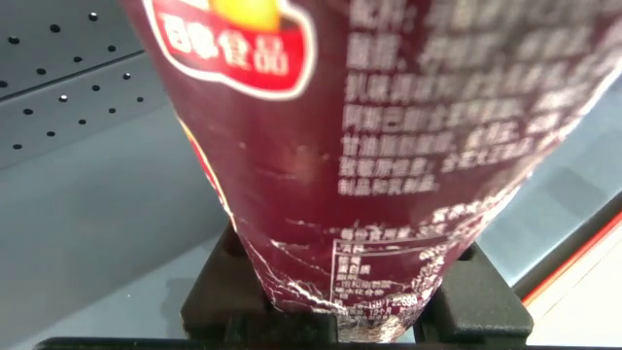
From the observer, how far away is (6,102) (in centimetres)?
22.1

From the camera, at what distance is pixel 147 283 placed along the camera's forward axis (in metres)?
0.20

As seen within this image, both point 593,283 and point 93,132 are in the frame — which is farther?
point 93,132

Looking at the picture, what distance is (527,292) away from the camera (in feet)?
0.64

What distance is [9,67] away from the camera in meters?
0.21

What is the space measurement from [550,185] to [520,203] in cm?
3.7

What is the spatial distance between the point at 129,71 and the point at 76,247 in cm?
14.1

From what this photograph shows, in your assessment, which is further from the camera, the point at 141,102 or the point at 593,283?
the point at 141,102

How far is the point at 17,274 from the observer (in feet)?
0.65

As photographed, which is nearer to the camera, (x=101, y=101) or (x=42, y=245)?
(x=42, y=245)

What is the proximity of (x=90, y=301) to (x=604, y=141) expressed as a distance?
0.42 m

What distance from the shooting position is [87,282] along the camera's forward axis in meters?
0.20

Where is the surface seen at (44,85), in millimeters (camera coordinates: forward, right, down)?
(228, -195, -69)

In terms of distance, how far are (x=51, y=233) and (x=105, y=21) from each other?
0.15 m

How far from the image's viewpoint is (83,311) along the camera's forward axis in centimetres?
18.8

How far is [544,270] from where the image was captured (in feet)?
0.67

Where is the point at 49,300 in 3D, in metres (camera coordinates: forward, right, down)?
(0.190, -0.159, 0.074)

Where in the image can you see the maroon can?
[390,146]
